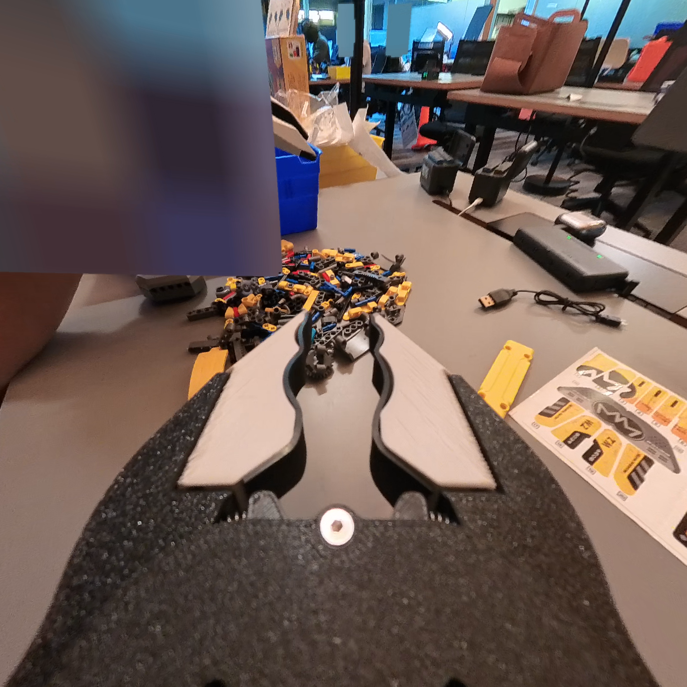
Which is nearer in depth, the dark gear at (317, 366) or point (313, 69)?
Answer:
the dark gear at (317, 366)
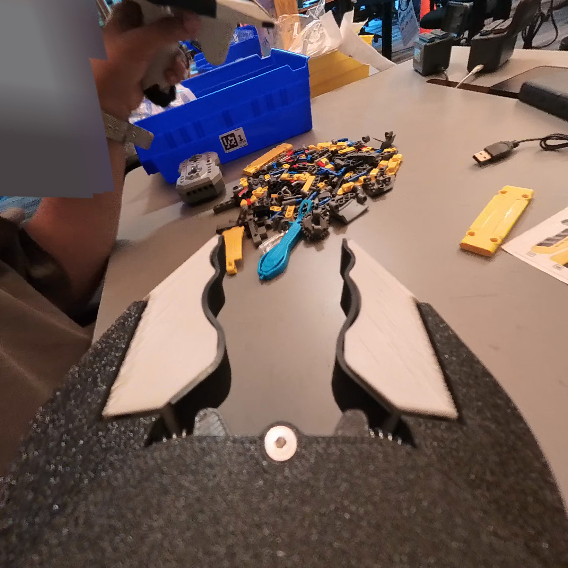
Which is nearer in depth, point (268, 168) or the grey table at (450, 287)?
Answer:
the grey table at (450, 287)
